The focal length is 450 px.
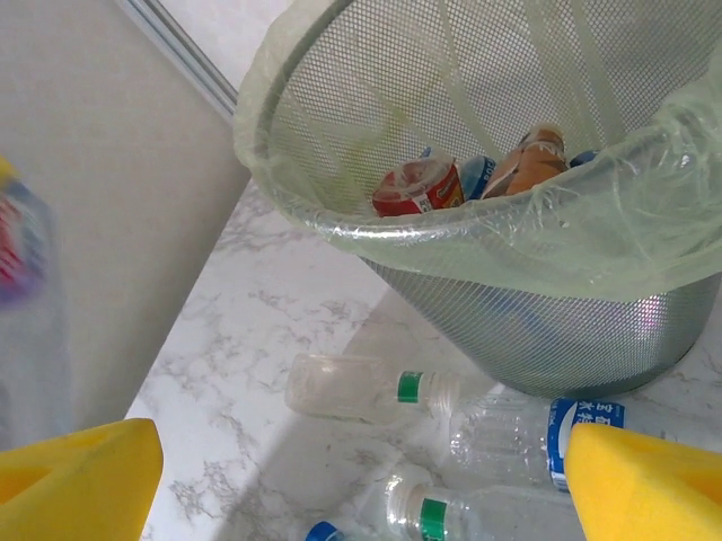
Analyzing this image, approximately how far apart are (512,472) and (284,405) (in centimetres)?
27.6

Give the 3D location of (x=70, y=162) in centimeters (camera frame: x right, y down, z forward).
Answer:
(-41.7, -16.0, 63.2)

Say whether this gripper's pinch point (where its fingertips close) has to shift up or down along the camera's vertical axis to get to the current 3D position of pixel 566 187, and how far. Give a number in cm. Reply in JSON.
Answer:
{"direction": "up", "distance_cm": 6.2}

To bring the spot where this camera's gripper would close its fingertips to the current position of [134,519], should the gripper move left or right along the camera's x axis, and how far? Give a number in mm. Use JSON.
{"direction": "left", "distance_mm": 44}

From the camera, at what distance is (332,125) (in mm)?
315

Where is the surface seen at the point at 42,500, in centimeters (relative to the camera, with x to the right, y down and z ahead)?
(-4.5, 3.2, 6.2)

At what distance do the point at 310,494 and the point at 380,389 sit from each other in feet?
0.43

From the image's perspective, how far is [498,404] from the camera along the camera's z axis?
1.174 ft

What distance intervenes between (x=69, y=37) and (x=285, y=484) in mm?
672

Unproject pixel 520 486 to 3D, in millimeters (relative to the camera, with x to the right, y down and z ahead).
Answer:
(113, 150, 312)

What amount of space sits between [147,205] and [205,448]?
41.4 cm

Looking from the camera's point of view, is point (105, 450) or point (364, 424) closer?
point (105, 450)

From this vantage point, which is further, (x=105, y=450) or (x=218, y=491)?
(x=218, y=491)

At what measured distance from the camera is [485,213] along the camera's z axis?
0.14 meters

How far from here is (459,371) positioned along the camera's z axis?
0.42 m

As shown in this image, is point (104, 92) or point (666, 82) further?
point (104, 92)

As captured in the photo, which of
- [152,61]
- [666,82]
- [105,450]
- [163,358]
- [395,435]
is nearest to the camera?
[105,450]

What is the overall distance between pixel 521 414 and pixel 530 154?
7.36 inches

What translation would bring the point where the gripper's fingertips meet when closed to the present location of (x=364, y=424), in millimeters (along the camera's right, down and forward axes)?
(4, 114, 351)

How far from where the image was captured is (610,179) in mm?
129

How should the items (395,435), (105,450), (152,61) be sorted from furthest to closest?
(152,61)
(395,435)
(105,450)

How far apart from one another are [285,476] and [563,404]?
28.9 centimetres

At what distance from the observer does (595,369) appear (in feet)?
0.96

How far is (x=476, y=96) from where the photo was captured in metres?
0.37

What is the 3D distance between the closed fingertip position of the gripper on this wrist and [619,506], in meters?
0.05

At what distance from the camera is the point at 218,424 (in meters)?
0.54

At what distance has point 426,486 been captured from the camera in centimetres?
34.9
